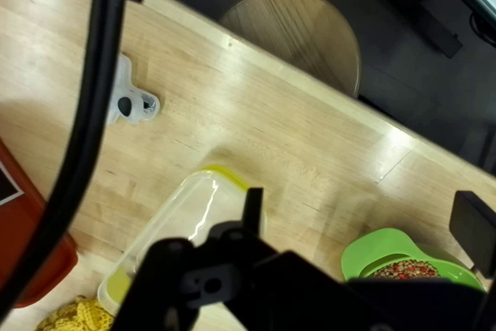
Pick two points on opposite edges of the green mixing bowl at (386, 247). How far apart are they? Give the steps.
True size ≈ 14.0 cm
Edges: (343, 252), (459, 261)
Size in the image = √((459 - 343)² + (261 - 252)²) = 116 px
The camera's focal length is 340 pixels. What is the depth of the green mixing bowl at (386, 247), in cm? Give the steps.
Distance = focal length · true size / size in the image = 340 · 14.0 / 116 = 41.0 cm
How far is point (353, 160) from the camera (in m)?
0.440
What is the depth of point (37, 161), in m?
0.445
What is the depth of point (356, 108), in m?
0.419
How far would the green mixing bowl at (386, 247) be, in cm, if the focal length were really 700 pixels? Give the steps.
Distance = focal length · true size / size in the image = 700 · 14.0 / 116 = 84.5 cm
